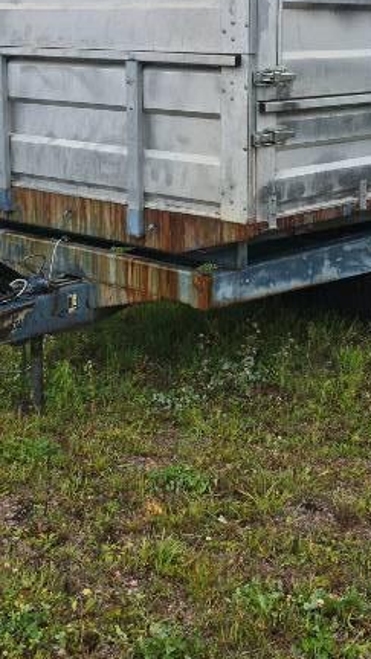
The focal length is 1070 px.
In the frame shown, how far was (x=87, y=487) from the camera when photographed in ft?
13.4

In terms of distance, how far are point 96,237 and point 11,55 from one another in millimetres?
945

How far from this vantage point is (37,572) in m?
3.52

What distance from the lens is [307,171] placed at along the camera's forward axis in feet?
14.2

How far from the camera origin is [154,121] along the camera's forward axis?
435 cm

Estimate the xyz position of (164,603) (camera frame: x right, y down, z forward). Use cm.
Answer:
(-6, 83, 337)

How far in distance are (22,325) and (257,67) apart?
4.63ft

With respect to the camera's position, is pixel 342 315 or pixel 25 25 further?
pixel 342 315

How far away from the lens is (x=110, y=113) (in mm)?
4524

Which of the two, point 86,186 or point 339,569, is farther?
point 86,186

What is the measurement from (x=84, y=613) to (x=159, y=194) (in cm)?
179

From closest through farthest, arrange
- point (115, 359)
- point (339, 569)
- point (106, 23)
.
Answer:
point (339, 569) < point (106, 23) < point (115, 359)

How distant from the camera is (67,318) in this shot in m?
4.61

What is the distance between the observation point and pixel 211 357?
5.31m

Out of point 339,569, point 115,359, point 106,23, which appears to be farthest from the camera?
point 115,359

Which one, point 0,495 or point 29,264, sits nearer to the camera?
point 0,495

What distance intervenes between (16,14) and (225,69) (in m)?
1.33

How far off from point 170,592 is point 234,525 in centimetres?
48

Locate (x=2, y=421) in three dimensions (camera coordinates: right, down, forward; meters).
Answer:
(-0.76, 0.38, 4.56)

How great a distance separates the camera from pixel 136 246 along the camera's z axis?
4.63 metres

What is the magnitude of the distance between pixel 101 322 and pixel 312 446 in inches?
68.2

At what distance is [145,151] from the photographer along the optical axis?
4.41 meters

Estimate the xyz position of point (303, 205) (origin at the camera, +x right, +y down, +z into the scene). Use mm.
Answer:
(486, -516, 4369)
